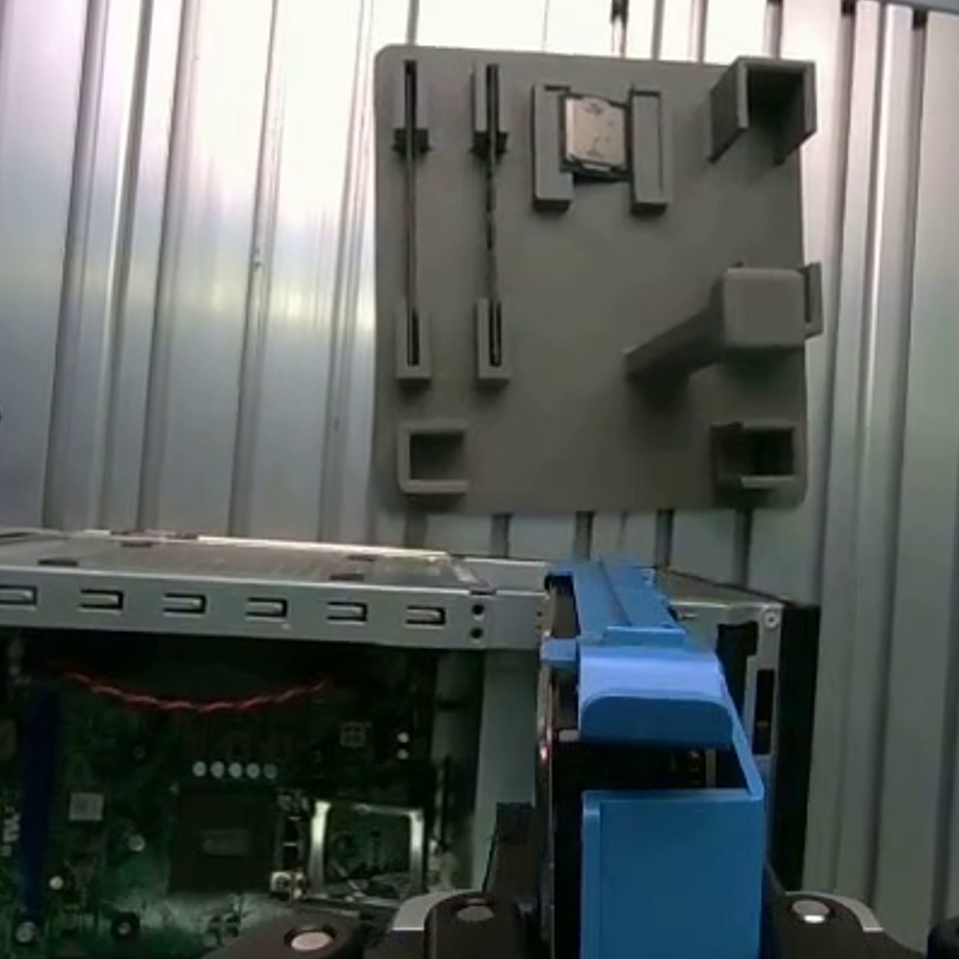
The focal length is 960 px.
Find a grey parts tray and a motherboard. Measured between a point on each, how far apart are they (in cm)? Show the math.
Grey parts tray: pixel (598, 295), depth ≈ 45.3 cm
Motherboard: pixel (68, 808), depth ≈ 40.1 cm
Gap across the image ≈ 32.0 cm
Depth gap = 45.3 − 40.1 = 5.2 cm
Straight-line distance = √(gap across the image² + depth gap²) = √(32.0² + 5.2²) = 32.4 cm
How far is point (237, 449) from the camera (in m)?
0.434
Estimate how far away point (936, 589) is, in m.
0.490
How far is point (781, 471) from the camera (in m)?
0.436
